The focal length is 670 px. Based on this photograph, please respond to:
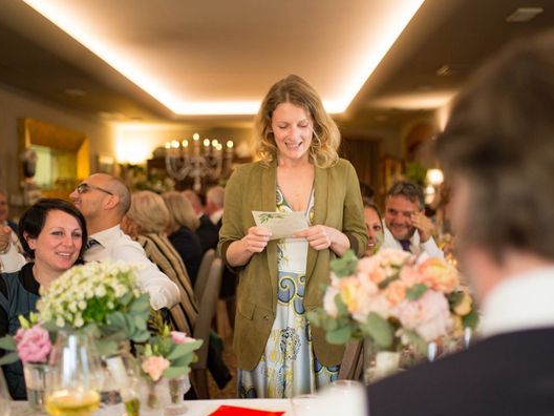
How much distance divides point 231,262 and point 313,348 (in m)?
0.43

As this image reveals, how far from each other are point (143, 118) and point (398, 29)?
5.96 m

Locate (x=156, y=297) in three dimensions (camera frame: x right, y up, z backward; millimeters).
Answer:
(-450, -337, -2524)

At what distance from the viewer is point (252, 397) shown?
2.43 m

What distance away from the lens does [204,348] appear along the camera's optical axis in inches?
143

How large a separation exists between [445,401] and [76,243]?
6.62 feet

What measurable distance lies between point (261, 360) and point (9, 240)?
2299 millimetres

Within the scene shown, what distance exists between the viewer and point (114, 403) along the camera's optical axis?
4.95 ft

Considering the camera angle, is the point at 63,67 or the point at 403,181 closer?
the point at 403,181

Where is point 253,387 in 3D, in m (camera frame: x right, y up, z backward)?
(-0.09, -0.65, -2.42)

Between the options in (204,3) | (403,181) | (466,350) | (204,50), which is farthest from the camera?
(204,50)

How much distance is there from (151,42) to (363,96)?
3.32m

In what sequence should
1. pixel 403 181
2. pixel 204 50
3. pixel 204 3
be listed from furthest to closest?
pixel 204 50
pixel 204 3
pixel 403 181

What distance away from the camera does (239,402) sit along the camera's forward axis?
5.89 ft

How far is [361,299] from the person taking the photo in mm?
1308

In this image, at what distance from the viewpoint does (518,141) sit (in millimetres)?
680

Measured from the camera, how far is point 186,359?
1.58m

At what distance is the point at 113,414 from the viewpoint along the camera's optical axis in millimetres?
1517

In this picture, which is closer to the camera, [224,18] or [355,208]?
[355,208]

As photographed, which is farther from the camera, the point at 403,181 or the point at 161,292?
the point at 403,181

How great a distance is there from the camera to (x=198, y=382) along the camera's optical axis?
376cm

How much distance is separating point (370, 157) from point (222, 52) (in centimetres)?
671

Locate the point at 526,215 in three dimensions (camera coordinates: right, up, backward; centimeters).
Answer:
(26, -1, -69)
